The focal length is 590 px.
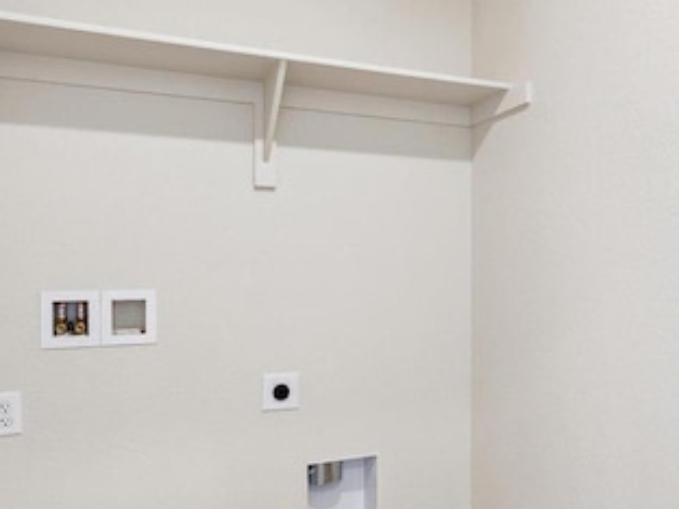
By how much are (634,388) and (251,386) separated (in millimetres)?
1233

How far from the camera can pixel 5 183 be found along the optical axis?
189 cm

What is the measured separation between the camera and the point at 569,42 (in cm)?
181

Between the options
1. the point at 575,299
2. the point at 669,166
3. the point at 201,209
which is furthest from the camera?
the point at 201,209

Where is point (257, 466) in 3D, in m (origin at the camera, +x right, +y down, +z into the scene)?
(-0.27, 0.74, 2.06)

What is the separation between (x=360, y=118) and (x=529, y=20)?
67 cm

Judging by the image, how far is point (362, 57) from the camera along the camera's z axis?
2.25m

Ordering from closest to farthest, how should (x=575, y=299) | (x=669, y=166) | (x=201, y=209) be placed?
(x=669, y=166), (x=575, y=299), (x=201, y=209)

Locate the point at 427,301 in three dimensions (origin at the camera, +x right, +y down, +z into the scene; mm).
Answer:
(356, 187, 2278)

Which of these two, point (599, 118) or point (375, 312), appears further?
point (375, 312)

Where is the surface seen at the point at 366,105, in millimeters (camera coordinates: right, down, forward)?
(116, -534, 2209)

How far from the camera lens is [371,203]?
223cm

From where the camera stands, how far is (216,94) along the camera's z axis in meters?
2.06

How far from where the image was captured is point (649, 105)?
148 cm

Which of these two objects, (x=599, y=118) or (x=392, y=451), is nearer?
(x=599, y=118)

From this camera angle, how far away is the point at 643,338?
4.82 ft

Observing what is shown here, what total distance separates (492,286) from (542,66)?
2.57ft

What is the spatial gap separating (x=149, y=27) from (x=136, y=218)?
612 mm

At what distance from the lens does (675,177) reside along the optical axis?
1392mm

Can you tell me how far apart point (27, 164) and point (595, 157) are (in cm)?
167

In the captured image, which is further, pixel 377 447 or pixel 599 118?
pixel 377 447

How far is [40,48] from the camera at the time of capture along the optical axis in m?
1.87

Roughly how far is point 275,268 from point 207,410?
52 centimetres
